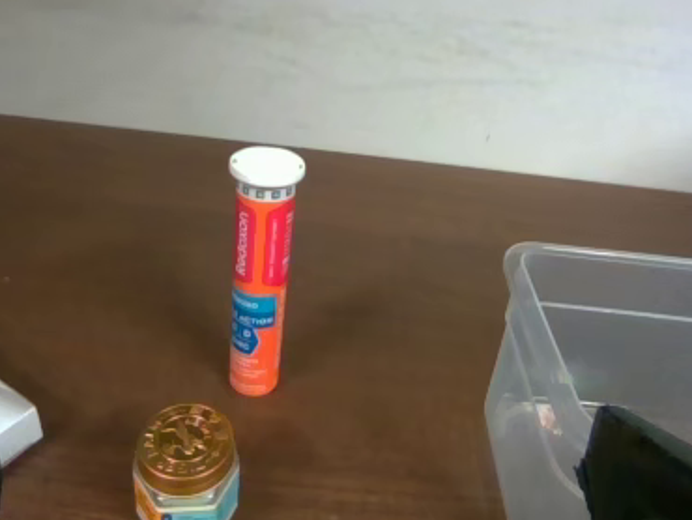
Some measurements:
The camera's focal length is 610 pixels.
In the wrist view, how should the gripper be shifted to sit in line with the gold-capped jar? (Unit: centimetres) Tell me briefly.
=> 4.3 centimetres left and 11.3 centimetres down, then it's aligned.
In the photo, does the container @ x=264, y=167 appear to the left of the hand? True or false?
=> True.
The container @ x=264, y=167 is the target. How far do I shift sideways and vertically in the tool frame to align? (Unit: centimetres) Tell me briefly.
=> It's 1.5 centimetres left and 2.5 centimetres down.
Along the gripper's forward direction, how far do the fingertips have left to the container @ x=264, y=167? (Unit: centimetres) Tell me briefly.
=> Looks like 19.0 centimetres.
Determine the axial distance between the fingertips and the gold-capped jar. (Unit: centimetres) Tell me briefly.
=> Close to 10.1 centimetres.
